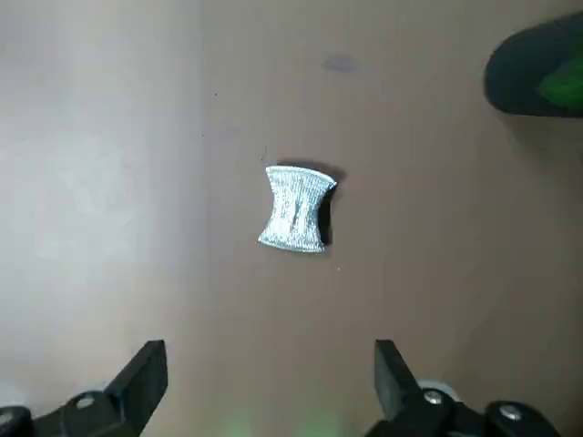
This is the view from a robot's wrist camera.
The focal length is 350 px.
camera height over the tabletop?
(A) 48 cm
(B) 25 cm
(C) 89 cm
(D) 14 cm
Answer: (A)
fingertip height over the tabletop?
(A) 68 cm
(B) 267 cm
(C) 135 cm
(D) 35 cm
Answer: (D)
